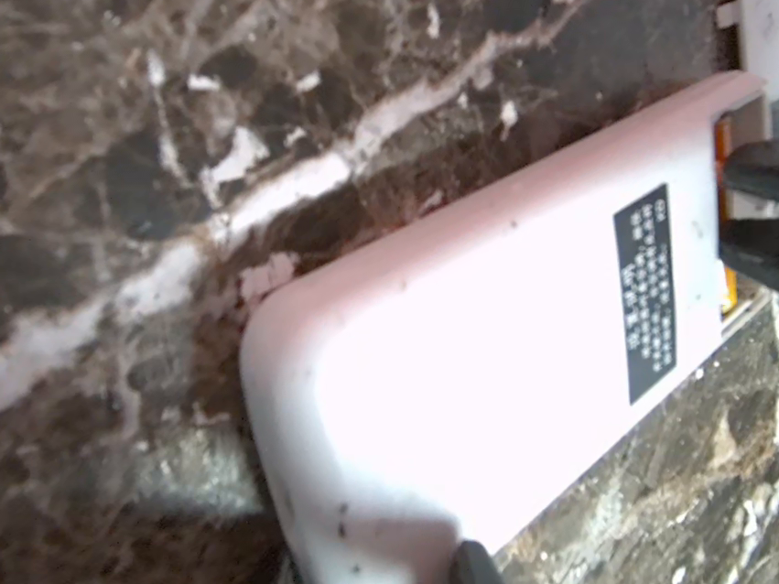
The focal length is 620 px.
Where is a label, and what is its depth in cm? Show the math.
Pixel: (645, 240)
Edges: (640, 198), (651, 386)
Size in pixels = sqrt((651 - 640)^2 + (386 - 198)^2) = 188 px
True size: about 3.5 cm
Depth = focal length * true size / size in pixels = 620 * 3.5 / 188 = 11.5 cm
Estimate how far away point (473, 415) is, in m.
0.09
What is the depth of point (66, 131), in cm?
7.5
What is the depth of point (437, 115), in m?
0.11
